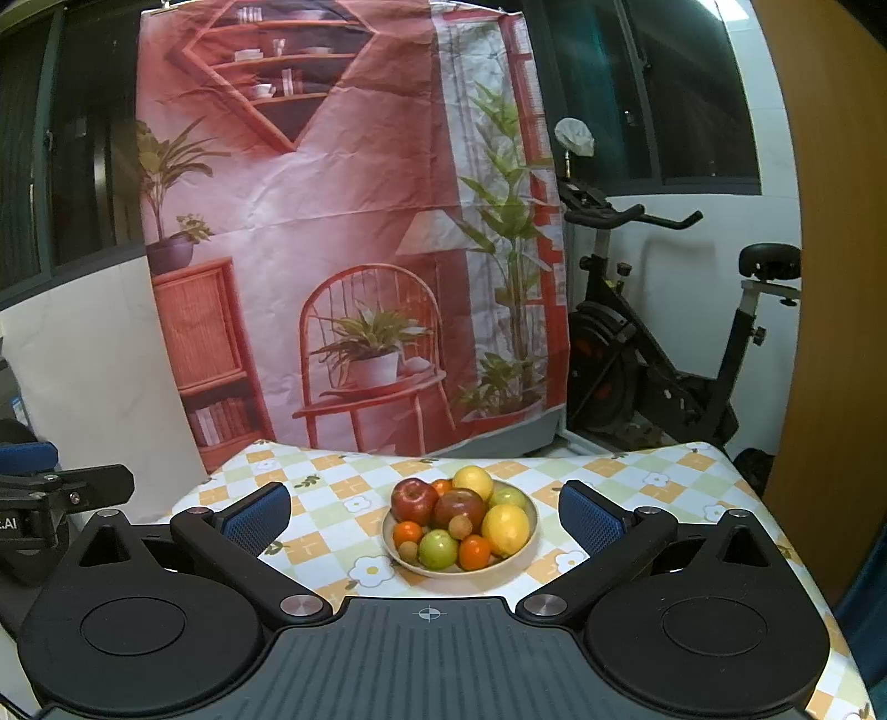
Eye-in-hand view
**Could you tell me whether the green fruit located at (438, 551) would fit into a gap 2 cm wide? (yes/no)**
no

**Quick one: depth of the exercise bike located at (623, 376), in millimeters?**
1332 mm

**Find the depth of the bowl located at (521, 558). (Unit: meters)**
0.446 m

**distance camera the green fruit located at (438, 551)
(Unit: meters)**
0.429 m

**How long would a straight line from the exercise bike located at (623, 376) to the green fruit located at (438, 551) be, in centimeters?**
115.2 cm

